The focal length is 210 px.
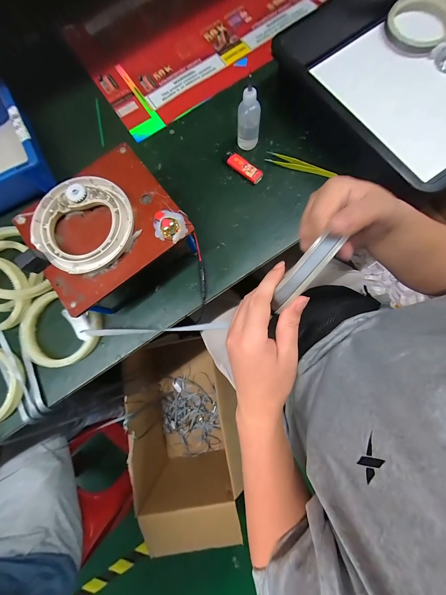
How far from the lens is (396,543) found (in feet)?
0.444

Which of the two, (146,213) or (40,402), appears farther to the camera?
(40,402)

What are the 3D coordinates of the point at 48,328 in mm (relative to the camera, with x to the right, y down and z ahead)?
(-312, 55, 372)

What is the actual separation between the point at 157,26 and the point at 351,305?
2.987 feet

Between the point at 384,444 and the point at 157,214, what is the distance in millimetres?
346

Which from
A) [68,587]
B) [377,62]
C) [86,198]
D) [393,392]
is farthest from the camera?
[68,587]

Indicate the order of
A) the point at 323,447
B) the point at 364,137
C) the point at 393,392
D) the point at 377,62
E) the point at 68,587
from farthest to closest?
the point at 68,587, the point at 377,62, the point at 364,137, the point at 323,447, the point at 393,392

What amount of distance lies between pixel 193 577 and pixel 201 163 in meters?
1.956

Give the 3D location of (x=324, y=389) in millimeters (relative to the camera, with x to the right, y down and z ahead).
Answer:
(141, 128, 288)

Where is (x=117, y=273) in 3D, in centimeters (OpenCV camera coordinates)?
(-14.1, -3.2, 27.8)

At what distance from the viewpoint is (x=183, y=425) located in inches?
39.00

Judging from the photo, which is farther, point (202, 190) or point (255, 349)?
point (202, 190)

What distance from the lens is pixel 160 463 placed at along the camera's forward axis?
86.4 centimetres

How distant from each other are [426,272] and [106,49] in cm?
86.2

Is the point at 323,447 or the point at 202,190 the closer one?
the point at 323,447

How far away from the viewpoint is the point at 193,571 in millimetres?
1168

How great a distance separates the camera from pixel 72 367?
0.346 meters

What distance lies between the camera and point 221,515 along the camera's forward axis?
0.661m

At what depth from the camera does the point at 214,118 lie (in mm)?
400

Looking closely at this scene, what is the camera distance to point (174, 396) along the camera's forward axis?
102.0 centimetres

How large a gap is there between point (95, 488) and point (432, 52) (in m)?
1.727

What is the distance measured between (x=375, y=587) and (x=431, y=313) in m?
0.259

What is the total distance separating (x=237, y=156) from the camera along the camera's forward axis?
0.381 metres
